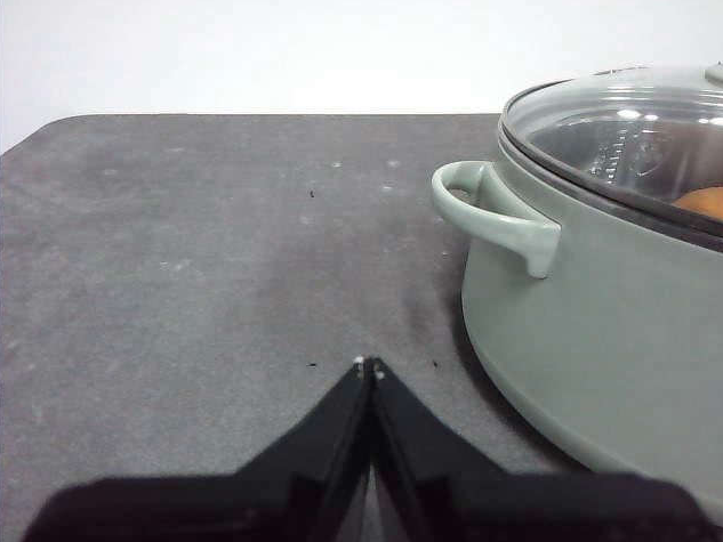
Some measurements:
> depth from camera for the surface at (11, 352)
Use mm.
311 mm.
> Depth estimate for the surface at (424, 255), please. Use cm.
41.4 cm.
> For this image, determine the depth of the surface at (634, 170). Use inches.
12.9 in.
